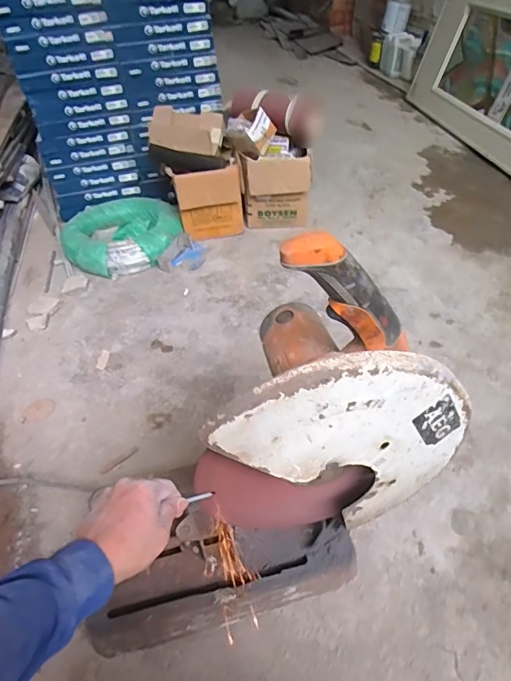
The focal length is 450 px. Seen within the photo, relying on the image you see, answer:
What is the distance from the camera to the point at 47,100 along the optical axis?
1.49 m

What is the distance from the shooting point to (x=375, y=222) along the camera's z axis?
1.68 m

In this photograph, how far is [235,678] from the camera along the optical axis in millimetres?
696

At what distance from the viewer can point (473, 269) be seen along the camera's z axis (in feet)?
4.72

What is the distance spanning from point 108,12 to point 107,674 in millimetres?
1745

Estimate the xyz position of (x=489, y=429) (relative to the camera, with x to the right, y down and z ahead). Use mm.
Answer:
(522, 197, 994)

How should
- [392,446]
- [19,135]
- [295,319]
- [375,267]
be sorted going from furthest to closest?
[19,135] > [375,267] > [295,319] > [392,446]

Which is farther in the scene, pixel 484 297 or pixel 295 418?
pixel 484 297

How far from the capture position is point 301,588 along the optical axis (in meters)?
0.75

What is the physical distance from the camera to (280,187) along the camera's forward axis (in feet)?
5.15

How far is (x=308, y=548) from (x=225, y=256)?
1064mm

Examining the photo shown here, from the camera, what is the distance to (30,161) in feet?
6.42

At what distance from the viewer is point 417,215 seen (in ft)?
5.57

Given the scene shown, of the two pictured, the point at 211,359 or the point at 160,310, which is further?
the point at 160,310

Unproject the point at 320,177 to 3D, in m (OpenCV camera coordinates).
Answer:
(0.289, -0.722, 1.979)

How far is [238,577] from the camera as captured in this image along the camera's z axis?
72.2 centimetres

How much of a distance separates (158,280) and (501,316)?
104.2 centimetres

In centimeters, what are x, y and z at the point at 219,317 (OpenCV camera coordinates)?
(-10.7, -6.9, 133.2)

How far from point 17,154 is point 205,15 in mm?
997

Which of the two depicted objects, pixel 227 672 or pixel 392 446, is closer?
pixel 392 446

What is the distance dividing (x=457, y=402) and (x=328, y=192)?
1.54m

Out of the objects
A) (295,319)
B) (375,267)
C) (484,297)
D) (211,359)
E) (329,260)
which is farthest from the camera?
(375,267)

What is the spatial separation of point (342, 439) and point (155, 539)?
0.21 metres
